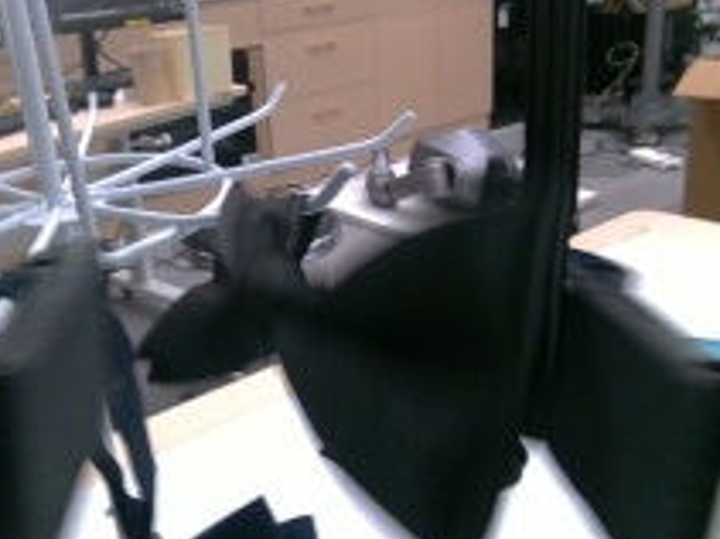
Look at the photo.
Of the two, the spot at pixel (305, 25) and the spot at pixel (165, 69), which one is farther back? The spot at pixel (305, 25).
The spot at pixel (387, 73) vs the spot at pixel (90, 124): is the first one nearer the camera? No.
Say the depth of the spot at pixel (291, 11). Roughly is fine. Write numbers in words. Nine feet.
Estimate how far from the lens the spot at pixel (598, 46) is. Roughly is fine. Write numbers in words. Twelve feet.
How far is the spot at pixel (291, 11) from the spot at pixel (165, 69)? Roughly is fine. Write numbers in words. Five feet.
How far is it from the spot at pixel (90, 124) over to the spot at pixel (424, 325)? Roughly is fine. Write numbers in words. Five feet.
